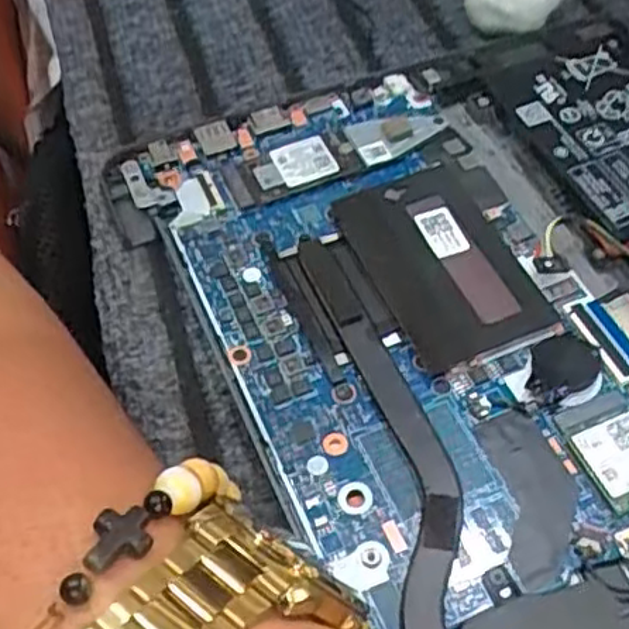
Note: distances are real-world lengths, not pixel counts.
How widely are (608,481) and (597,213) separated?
101 millimetres

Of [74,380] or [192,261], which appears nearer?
[74,380]

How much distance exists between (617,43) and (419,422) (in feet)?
0.655

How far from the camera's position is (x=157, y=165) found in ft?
1.017

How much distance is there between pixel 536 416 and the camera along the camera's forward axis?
0.240 meters

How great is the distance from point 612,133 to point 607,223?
45 mm

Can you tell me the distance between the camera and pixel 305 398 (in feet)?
0.816

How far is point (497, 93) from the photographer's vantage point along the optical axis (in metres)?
0.327

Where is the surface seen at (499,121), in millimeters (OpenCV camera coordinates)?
(71, -74, 320)

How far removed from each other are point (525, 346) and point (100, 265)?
14.7 cm

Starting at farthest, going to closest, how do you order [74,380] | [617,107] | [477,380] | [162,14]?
1. [162,14]
2. [617,107]
3. [477,380]
4. [74,380]

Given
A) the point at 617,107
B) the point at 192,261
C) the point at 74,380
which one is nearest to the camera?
the point at 74,380

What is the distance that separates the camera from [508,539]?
0.217 m

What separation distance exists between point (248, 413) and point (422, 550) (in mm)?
67

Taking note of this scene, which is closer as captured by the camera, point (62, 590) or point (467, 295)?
point (62, 590)

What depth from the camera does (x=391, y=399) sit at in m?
0.246

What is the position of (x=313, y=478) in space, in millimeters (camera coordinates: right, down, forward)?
(0, 46, 232)

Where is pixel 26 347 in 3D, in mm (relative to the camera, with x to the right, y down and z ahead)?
(-69, 8, 200)

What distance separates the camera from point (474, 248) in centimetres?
27.6

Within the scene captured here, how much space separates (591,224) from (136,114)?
0.184m

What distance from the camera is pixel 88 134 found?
1.103 ft

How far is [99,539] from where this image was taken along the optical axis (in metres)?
0.156

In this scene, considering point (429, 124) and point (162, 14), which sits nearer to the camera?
point (429, 124)
